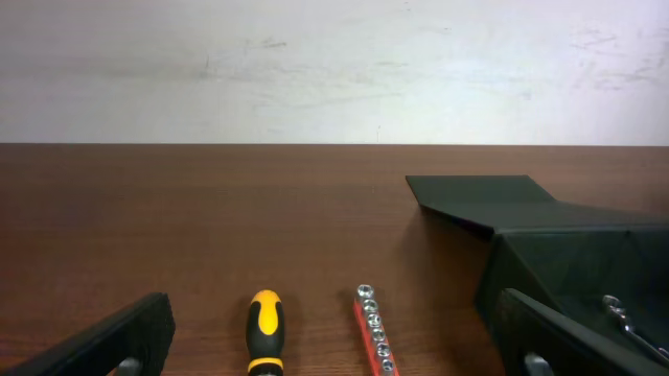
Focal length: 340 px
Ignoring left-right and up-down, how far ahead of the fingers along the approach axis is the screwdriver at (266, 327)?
10.9 centimetres
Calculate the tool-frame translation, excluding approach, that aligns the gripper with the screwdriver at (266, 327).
left: 5.1 centimetres; down: 13.0 centimetres
